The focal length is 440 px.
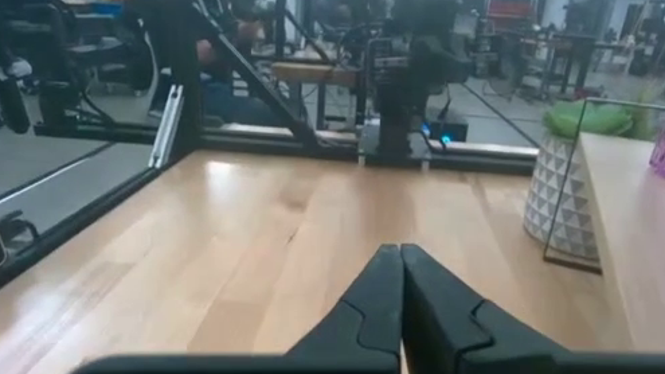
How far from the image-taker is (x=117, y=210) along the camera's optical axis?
542mm

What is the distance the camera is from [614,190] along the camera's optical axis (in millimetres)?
258

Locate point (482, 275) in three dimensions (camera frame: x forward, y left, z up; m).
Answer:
(0.434, -0.153, -0.090)

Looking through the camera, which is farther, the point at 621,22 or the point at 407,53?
the point at 621,22

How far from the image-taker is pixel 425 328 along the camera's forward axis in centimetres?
7.7

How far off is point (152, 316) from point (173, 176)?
12.74 inches

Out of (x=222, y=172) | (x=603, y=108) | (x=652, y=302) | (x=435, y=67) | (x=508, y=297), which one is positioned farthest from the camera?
(x=222, y=172)

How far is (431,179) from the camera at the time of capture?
0.687 metres

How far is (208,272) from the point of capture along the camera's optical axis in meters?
0.422

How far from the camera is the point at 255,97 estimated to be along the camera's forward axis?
77.6 cm

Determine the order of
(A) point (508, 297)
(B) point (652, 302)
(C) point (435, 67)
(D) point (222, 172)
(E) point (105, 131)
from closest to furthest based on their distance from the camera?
(B) point (652, 302), (A) point (508, 297), (C) point (435, 67), (D) point (222, 172), (E) point (105, 131)

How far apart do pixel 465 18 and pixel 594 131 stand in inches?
9.08

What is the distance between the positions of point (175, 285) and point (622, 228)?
1.152ft

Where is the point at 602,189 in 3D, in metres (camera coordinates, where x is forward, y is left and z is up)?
(0.261, -0.168, -0.001)

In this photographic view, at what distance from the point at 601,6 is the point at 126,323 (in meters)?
4.092

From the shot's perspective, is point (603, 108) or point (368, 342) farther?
point (603, 108)

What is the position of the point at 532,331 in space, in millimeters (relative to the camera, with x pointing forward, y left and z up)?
(63, -30, -22)

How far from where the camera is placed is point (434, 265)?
90mm

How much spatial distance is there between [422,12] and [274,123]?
35.0 cm

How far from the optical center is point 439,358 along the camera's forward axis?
0.225ft

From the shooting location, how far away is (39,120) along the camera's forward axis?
794 millimetres

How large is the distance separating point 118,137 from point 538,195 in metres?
0.688

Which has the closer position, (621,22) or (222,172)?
(222,172)
